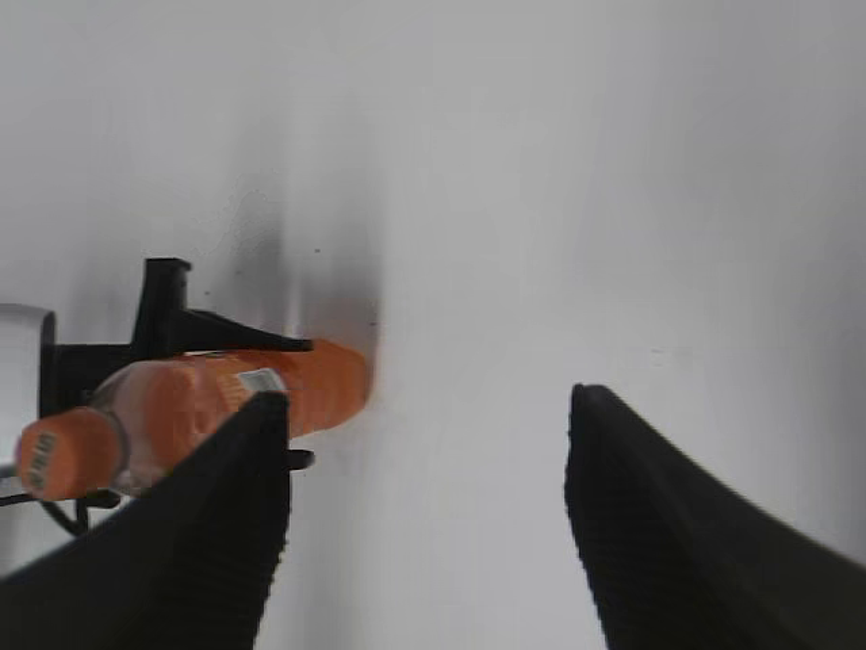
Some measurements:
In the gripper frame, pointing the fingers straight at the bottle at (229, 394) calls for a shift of 8.5 centimetres left and 8.5 centimetres down.
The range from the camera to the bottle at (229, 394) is 29.2 centimetres.
